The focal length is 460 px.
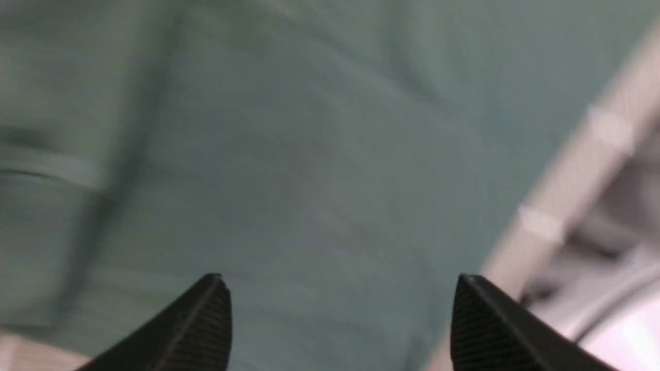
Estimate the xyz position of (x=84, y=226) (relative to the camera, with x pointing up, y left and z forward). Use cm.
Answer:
(-1.3, 9.0, 17.0)

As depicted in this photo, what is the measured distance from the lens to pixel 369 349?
0.20m

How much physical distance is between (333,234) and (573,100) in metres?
0.10

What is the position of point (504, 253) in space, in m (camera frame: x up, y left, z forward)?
(-0.025, -0.070, 0.191)

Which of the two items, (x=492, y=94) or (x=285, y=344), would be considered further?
(x=285, y=344)

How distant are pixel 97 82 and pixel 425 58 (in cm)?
11.4

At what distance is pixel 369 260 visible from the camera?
18.6 cm

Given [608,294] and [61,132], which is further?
[608,294]

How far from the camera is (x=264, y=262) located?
0.595ft

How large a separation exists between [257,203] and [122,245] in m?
0.05

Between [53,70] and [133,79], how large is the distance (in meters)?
0.03

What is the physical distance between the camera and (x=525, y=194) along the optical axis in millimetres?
185

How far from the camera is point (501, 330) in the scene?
8.9 centimetres

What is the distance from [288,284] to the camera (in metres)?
0.18

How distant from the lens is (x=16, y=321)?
17.7 cm

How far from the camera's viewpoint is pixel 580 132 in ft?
0.59

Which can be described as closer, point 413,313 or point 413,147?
point 413,147

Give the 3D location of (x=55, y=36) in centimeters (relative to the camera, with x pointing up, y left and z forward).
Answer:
(5.1, 9.0, 15.3)

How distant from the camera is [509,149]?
17.9cm

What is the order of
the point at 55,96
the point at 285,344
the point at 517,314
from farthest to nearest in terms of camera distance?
the point at 285,344 → the point at 55,96 → the point at 517,314

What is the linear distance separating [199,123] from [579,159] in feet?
0.48

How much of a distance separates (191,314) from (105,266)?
0.330ft

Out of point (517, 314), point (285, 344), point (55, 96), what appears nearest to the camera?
point (517, 314)
